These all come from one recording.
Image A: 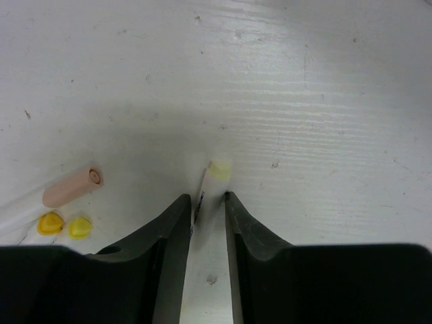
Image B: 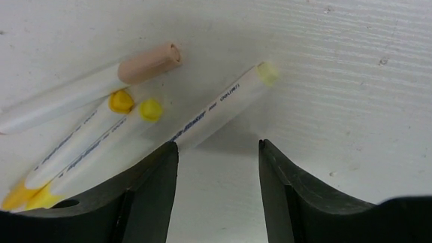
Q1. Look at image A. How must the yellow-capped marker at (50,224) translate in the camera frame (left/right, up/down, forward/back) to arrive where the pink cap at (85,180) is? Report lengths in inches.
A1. right 1.0 inches; up 1.0 inches; back 0.4 inches

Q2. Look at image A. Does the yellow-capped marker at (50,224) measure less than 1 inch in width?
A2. yes

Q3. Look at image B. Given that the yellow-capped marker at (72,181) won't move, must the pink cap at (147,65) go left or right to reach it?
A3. left

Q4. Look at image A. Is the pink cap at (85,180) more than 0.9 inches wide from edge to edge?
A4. no

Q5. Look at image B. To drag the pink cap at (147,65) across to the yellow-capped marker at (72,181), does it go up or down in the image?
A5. down

